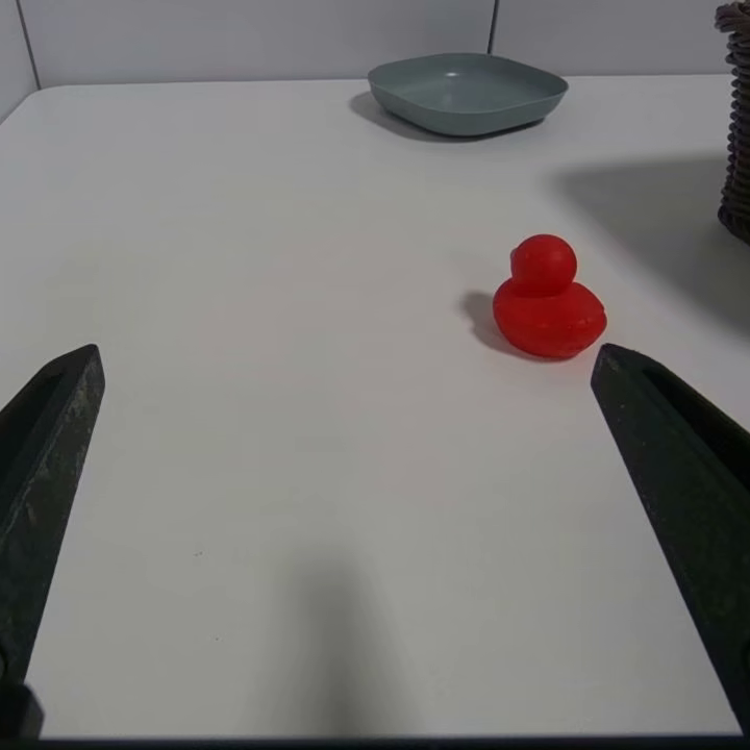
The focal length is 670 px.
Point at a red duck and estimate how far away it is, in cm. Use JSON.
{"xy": [547, 299], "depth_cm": 29.2}
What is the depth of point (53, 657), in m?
0.206
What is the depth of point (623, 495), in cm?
24.5
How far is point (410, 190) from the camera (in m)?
0.421
